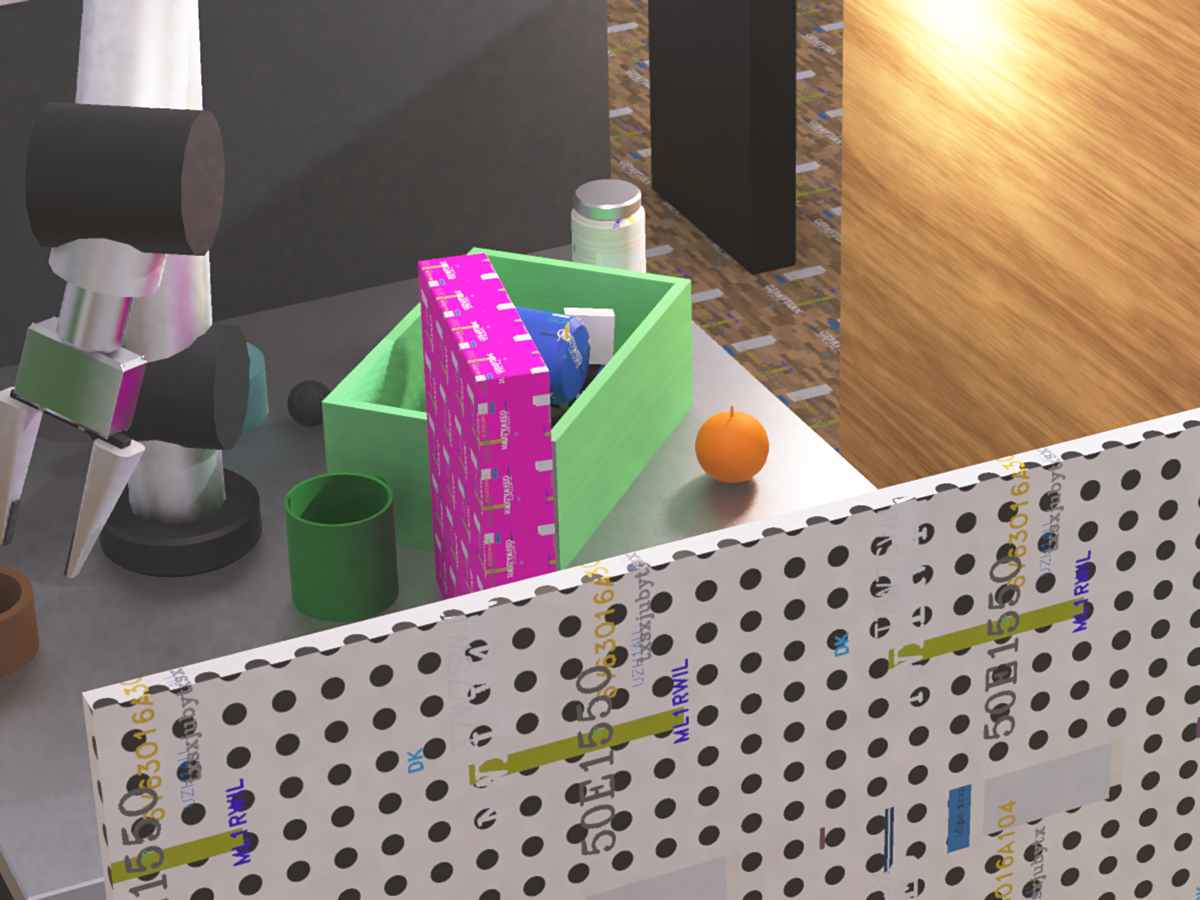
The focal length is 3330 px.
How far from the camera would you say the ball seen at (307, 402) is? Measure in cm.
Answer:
about 282cm
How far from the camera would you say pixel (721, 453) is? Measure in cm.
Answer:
about 271cm
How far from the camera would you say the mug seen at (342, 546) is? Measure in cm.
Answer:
about 254cm
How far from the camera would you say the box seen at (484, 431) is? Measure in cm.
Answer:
about 233cm
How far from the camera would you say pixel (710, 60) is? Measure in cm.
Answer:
about 520cm
